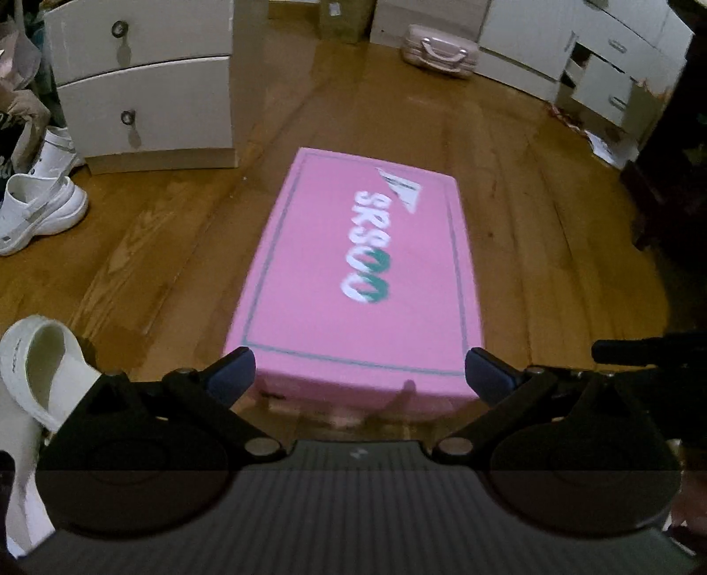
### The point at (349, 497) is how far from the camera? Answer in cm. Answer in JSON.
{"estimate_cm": 4.6}

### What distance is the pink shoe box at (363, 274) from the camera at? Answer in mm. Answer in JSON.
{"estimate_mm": 281}

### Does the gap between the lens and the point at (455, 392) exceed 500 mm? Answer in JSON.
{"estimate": false}

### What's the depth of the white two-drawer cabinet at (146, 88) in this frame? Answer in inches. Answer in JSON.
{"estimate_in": 13.4}

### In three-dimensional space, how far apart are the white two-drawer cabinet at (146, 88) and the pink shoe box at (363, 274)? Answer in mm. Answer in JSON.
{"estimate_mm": 408}

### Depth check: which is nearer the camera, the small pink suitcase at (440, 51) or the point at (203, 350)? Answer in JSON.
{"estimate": "point at (203, 350)"}

